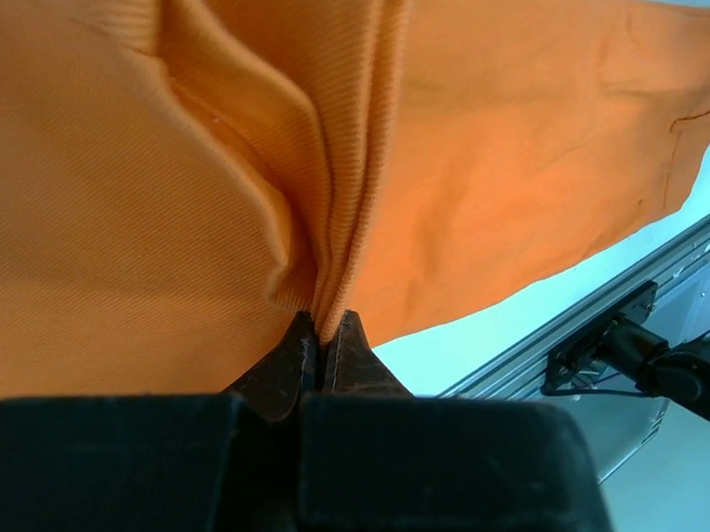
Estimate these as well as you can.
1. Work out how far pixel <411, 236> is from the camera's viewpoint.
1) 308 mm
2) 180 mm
1)
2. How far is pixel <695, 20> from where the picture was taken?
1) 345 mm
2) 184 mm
1)
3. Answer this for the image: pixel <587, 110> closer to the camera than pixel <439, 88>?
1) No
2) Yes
1)
